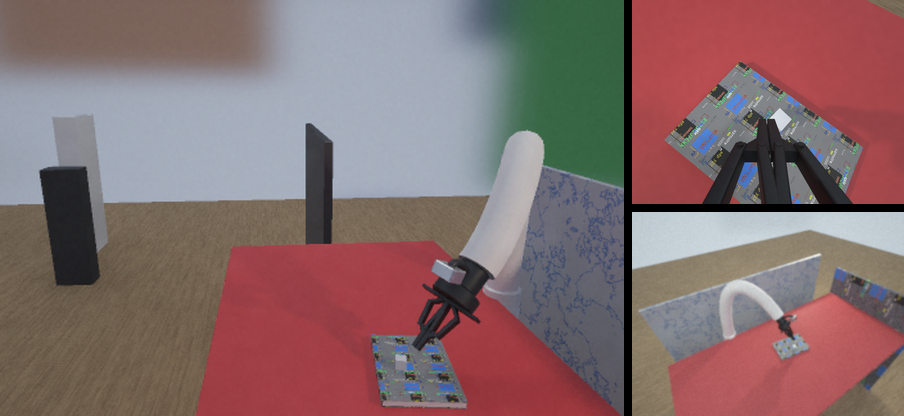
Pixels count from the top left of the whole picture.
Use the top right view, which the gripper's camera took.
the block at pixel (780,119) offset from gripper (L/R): 1.9 centimeters right
